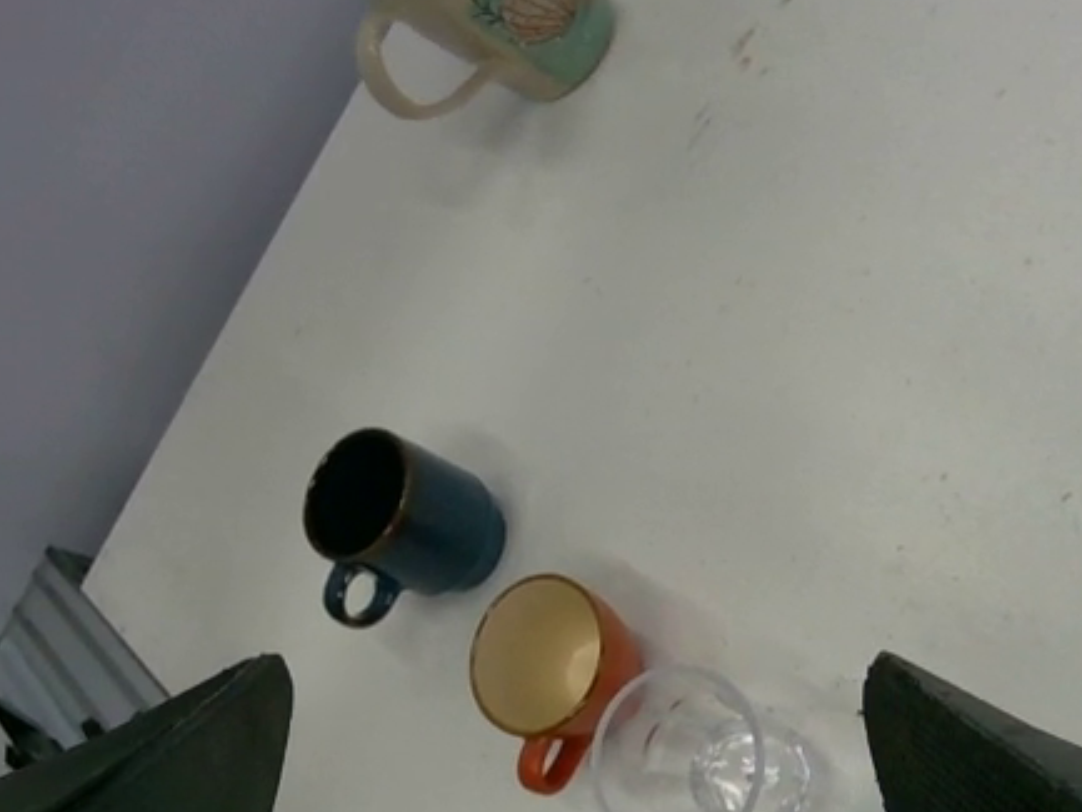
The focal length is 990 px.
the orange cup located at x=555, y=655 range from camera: 38.1 centimetres
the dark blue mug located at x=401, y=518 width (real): 8.3 centimetres
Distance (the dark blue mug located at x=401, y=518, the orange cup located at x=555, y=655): 9.1 centimetres
